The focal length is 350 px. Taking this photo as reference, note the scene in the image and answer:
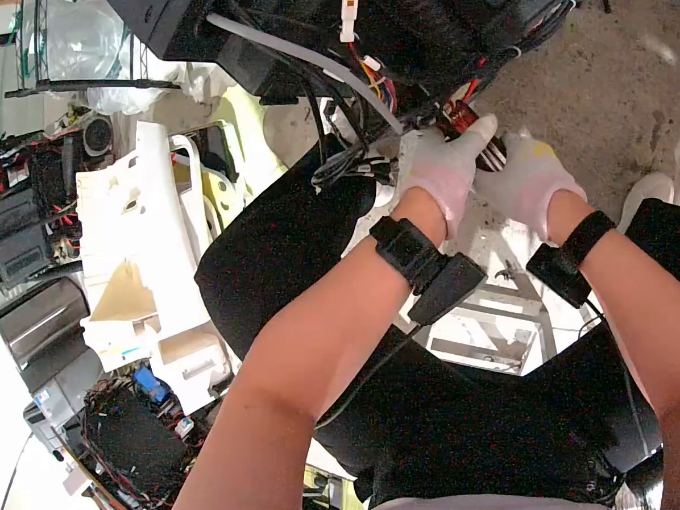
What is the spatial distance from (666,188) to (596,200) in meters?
0.163

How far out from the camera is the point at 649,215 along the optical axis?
0.452 m

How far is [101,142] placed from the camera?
109.3 cm

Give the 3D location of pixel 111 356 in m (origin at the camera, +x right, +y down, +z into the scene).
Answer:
(-0.686, 0.292, 0.843)

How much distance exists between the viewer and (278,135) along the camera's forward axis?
0.818 metres

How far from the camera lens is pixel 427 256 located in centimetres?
27.3

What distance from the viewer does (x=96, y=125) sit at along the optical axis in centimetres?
104.4

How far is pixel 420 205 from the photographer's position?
276 millimetres

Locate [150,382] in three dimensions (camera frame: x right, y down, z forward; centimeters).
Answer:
(-81.0, 51.9, 124.3)

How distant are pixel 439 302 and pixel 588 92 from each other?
1.879 feet

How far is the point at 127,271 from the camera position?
2.815 feet

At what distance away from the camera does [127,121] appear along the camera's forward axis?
1042 mm

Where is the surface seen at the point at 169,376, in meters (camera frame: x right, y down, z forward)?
(-0.326, 0.222, 0.573)

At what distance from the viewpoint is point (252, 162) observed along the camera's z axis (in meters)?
0.892
